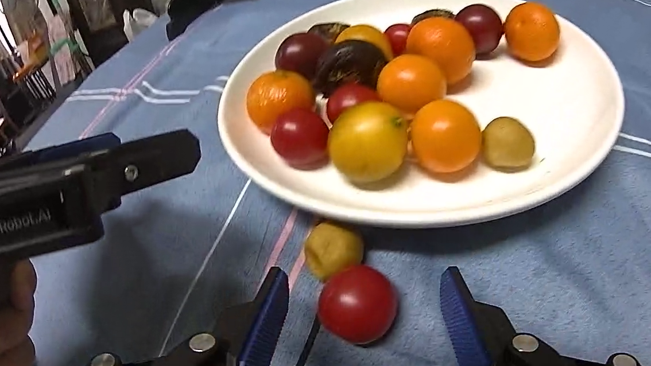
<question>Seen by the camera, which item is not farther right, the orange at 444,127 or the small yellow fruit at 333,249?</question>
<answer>The small yellow fruit.</answer>
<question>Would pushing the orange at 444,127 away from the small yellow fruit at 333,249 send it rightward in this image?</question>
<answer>Yes.</answer>
